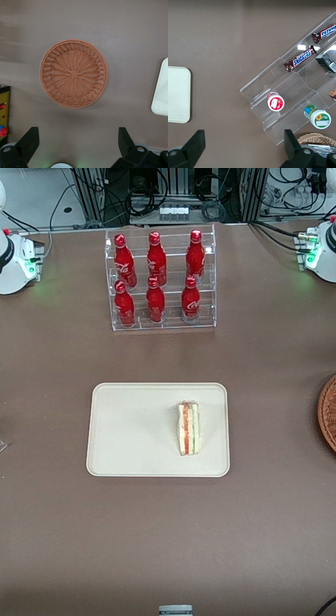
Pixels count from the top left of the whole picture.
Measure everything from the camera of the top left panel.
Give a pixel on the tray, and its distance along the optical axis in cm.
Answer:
[163, 98], 61.4 cm

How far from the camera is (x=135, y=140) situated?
0.65 metres

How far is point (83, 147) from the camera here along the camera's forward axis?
67.7cm

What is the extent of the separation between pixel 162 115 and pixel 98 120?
0.997 ft

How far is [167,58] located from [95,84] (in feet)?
1.13

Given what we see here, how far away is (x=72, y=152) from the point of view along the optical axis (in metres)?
0.69

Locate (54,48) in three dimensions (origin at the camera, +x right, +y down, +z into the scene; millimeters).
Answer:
(-122, -149, 570)

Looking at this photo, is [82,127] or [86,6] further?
[82,127]

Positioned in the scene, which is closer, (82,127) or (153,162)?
(153,162)

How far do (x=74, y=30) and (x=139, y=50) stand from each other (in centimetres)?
30.8

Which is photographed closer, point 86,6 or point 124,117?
point 86,6

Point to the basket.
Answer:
[74,73]

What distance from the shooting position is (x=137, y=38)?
1.948 ft

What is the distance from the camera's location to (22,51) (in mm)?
638

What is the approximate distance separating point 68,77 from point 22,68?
0.22 meters

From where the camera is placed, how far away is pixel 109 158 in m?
0.67

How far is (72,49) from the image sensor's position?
603 millimetres

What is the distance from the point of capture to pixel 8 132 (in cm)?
69.5

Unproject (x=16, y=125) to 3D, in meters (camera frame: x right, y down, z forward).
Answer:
(-0.336, 0.207, 0.688)
